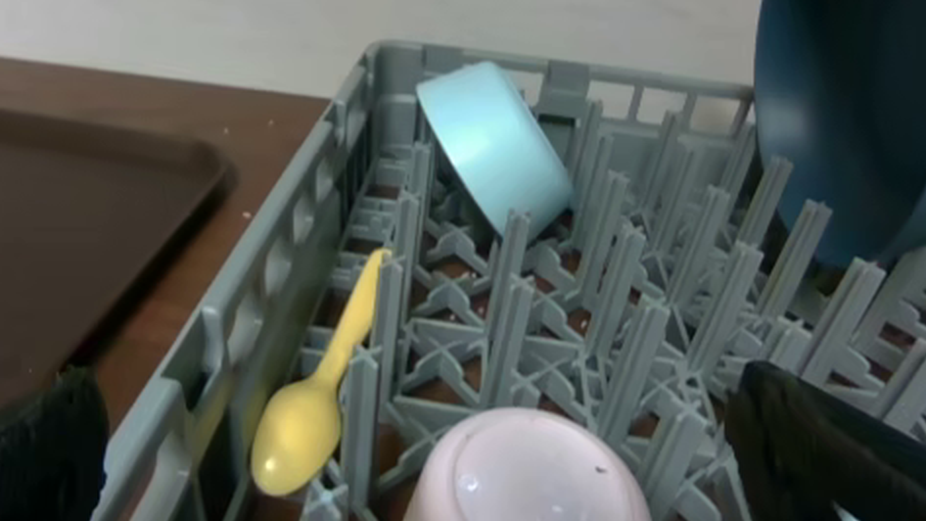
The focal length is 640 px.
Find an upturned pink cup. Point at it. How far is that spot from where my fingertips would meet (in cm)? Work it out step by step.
Where the fingertips would meet: pixel (403, 422), depth ≈ 9.5 cm
Upturned pink cup: pixel (529, 476), depth ≈ 15.9 cm
Ahead = object depth - fingertip depth = 15.9 - 9.5 = 6.4 cm
Right of the fingertips ≈ 3.1 cm
Down from the fingertips ≈ 3.7 cm
Straight-line distance = √(ahead² + right² + down²) = √(6.4² + 3.1² + 3.7²) = 8.0 cm
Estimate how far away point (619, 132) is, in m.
0.490
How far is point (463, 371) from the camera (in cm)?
31.0
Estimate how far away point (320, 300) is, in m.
0.351
